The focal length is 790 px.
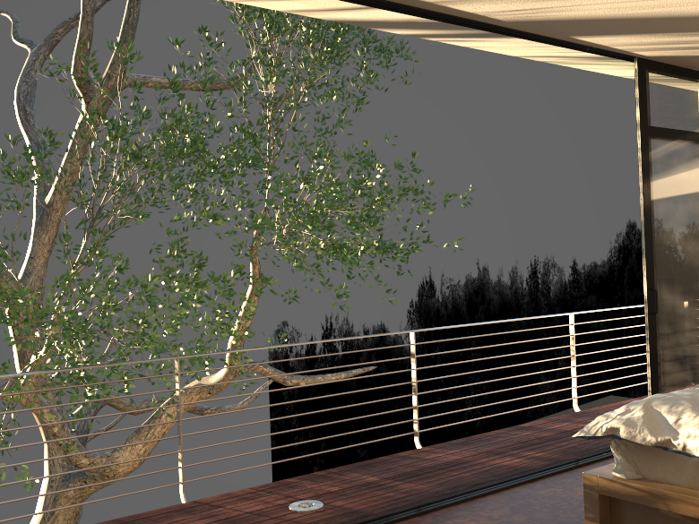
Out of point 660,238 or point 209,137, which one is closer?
point 660,238

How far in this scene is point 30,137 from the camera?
506 inches

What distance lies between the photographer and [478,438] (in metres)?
5.36

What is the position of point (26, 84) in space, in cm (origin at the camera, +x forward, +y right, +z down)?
(1334, -536, -295)

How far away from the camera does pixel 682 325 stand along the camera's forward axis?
524 centimetres

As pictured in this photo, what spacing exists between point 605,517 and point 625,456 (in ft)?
0.97

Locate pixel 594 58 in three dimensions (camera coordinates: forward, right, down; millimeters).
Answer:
(5228, 1639, -1359)

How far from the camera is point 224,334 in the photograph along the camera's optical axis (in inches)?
301

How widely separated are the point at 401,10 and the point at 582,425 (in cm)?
326

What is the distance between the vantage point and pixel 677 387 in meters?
5.18

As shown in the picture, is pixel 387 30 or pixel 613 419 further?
pixel 387 30

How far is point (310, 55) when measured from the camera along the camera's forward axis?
782 cm

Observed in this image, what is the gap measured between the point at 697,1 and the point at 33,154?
6045 millimetres

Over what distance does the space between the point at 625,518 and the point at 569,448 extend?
1.58 meters

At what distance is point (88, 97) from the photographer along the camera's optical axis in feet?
37.1

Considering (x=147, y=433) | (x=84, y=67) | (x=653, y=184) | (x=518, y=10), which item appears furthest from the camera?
(x=147, y=433)

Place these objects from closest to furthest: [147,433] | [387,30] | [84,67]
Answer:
[387,30], [84,67], [147,433]

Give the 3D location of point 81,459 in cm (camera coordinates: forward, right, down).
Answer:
(1025, -342, 253)

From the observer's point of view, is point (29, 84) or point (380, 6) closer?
point (380, 6)

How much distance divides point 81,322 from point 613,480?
420 centimetres

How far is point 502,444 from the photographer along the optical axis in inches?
203

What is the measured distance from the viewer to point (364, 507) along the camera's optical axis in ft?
13.0

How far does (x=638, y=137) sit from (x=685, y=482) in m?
2.55
